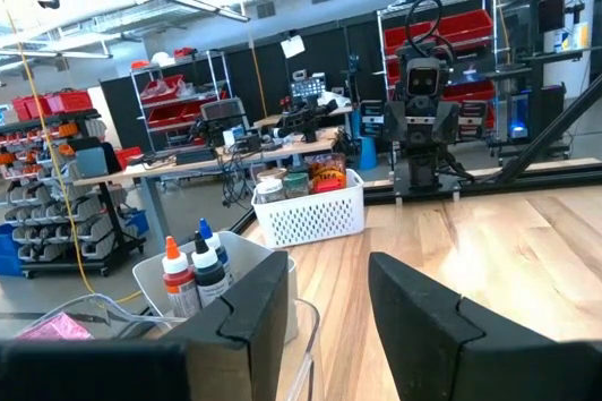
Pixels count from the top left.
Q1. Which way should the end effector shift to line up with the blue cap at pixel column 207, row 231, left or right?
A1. Left

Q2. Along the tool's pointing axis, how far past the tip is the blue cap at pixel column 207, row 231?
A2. 0.322 m

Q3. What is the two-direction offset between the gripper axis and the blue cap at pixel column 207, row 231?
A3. Left 0.123 m, down 0.129 m

